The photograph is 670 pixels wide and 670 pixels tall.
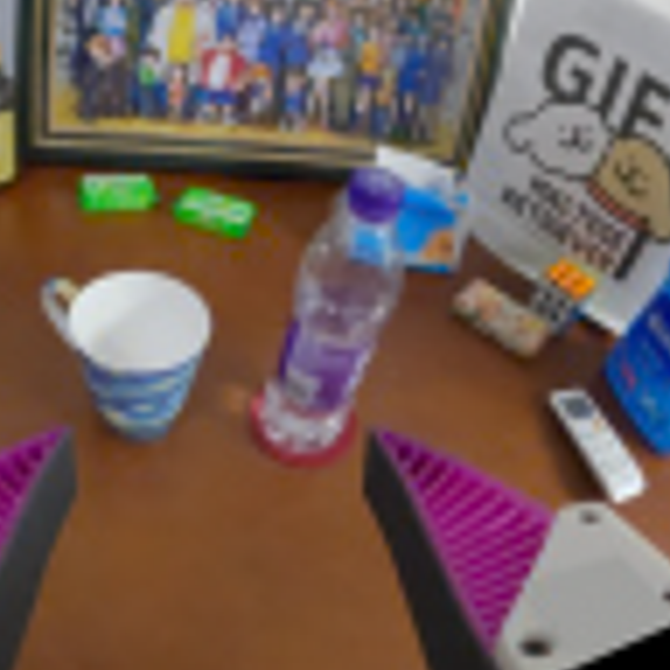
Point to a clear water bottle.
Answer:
(338, 310)

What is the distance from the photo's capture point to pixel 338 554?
423 millimetres

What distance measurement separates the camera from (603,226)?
2.064 ft

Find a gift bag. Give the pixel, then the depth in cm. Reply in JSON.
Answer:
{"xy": [603, 143], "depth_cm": 59.3}

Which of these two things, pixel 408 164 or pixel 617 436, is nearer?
pixel 617 436

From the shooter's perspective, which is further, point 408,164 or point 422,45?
point 422,45

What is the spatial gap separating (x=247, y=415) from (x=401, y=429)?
5.16 inches

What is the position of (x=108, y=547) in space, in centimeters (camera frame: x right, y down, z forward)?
(-14.4, 15.1, 37.7)

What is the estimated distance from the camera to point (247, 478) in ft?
1.474

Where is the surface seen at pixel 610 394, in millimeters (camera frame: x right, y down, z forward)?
(302, 77, 616)

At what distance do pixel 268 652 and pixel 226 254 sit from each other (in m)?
0.405

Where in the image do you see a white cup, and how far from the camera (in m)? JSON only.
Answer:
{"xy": [143, 345], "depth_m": 0.417}

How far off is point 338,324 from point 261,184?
17.02 inches

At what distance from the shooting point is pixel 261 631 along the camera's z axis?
1.203 ft

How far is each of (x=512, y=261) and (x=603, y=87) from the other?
0.241 meters

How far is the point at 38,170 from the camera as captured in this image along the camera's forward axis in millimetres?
642

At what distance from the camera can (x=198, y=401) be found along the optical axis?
0.487 meters

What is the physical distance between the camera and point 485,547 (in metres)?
0.106

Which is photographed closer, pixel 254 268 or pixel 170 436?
pixel 170 436

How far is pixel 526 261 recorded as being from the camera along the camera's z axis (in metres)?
0.714
